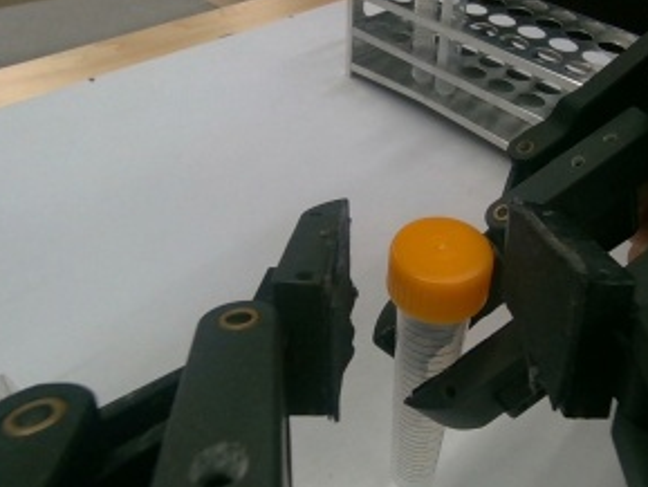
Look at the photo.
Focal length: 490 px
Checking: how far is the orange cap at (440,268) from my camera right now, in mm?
95mm
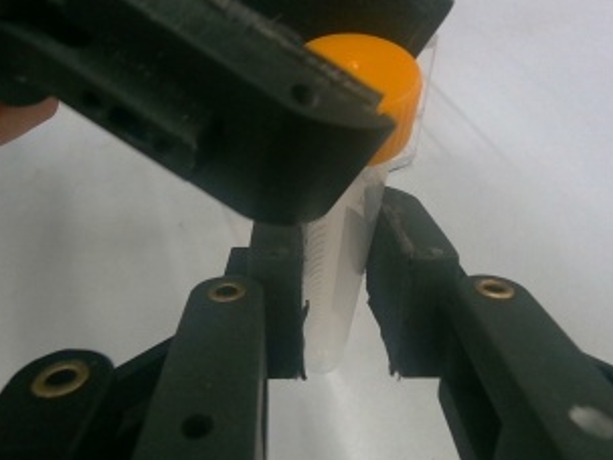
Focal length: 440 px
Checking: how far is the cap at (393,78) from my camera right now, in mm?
60mm
